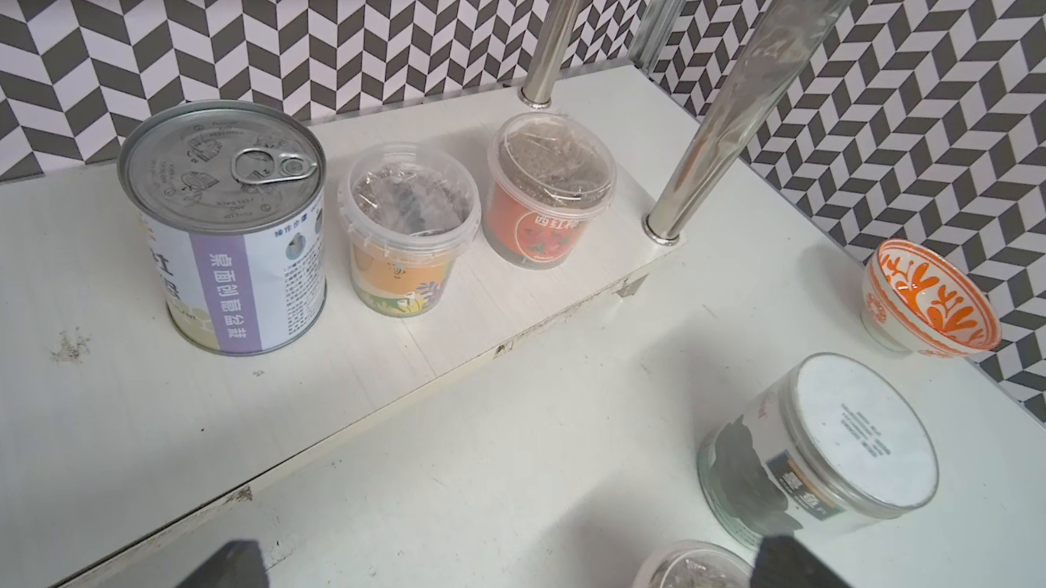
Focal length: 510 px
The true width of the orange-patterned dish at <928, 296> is 12 cm.
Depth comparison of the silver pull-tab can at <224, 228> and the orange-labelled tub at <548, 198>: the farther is the orange-labelled tub.
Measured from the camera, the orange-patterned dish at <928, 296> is 49 cm away.
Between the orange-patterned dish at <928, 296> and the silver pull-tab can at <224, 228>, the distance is 60 cm.
